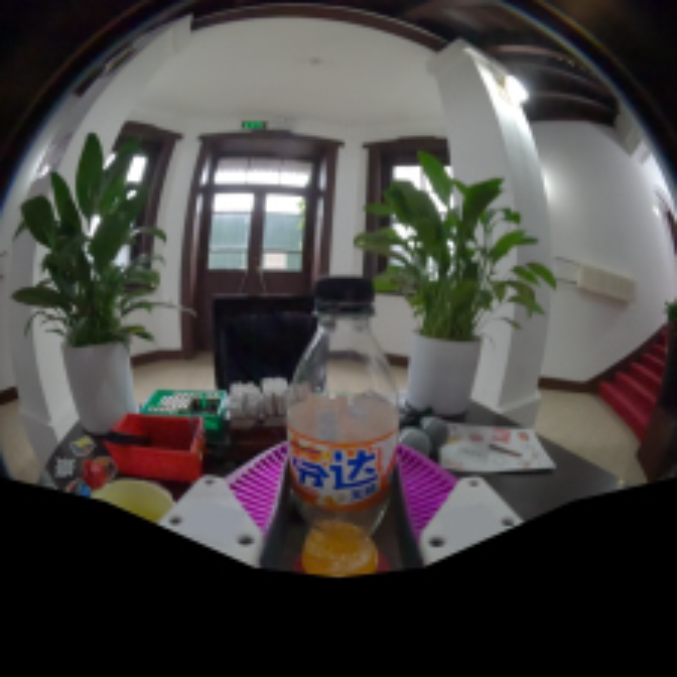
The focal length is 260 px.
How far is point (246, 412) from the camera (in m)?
0.37
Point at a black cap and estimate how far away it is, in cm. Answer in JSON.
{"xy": [333, 294], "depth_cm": 10.3}
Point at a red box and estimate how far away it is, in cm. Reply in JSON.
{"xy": [173, 451], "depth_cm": 24.5}
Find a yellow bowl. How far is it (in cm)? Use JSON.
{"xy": [149, 503], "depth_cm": 13.3}
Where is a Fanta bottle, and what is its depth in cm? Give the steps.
Pixel: (343, 400)
Edge pixels: (288, 427), (397, 427)
Apparent size = 397 - 288 = 109 px
Real size ≈ 4.5 cm
Distance from the camera = focal length × real size / apparent size = 260 × 4.5 / 109 = 10.7 cm
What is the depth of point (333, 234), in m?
3.30
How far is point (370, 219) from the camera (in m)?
3.33
